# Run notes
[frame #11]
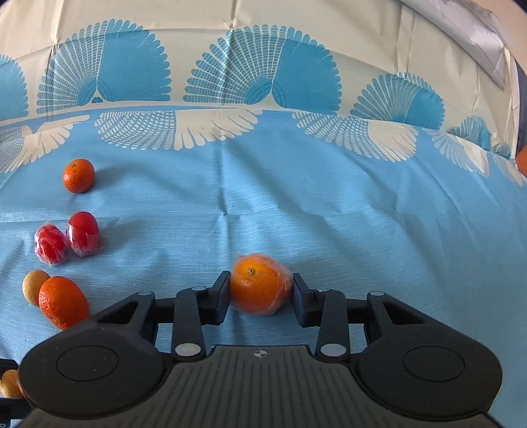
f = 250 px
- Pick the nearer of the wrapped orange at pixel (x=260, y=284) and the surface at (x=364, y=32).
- The wrapped orange at pixel (x=260, y=284) sits closer.
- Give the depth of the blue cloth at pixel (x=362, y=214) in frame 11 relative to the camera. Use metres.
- The camera is 0.225 metres from the blue cloth at pixel (x=362, y=214) in frame 11.
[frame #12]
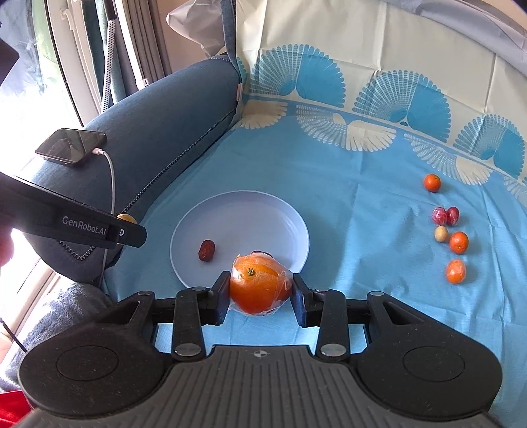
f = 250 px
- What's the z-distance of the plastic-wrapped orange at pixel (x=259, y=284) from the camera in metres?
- Somewhere near 0.117 metres.
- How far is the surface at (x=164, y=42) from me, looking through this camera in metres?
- Close to 0.798 metres.
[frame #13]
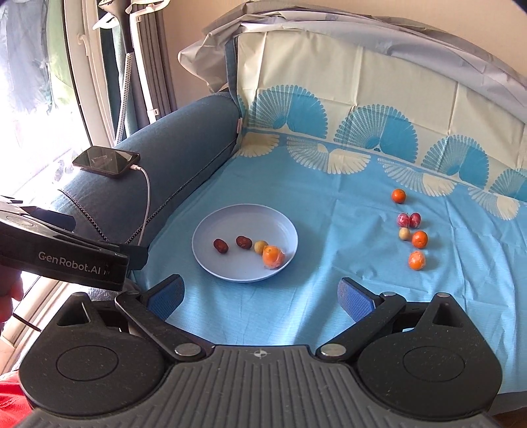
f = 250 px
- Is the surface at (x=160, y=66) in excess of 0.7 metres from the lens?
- yes
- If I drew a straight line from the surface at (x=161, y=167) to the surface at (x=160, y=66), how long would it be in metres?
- Around 0.773 metres.
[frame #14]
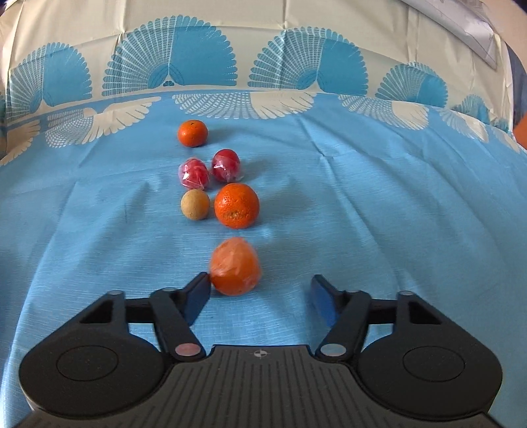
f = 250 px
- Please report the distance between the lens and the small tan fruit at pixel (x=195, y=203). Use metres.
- It's 0.201 metres away.
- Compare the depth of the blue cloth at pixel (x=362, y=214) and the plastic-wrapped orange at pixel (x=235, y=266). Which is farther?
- The blue cloth is deeper.
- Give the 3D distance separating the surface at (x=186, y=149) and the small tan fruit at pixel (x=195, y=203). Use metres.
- About 0.122 metres apart.
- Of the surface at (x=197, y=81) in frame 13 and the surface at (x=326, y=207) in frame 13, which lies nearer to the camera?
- That would be the surface at (x=326, y=207) in frame 13.
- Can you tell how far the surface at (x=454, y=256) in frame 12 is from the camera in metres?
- Maybe 0.318 metres.
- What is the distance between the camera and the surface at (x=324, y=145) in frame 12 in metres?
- 0.530 metres, roughly.
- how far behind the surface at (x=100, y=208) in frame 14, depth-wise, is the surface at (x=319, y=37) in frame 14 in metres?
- Approximately 0.177 metres.
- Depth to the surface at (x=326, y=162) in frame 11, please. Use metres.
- Looks like 0.285 metres.
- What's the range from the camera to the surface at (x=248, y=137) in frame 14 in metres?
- About 0.310 metres from the camera.
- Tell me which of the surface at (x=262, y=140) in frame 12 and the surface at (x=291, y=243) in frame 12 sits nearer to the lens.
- The surface at (x=291, y=243) in frame 12 is closest.
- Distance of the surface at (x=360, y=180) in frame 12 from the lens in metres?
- The camera is 0.449 metres from the surface at (x=360, y=180) in frame 12.
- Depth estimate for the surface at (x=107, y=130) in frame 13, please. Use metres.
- I'd say 1.006 metres.
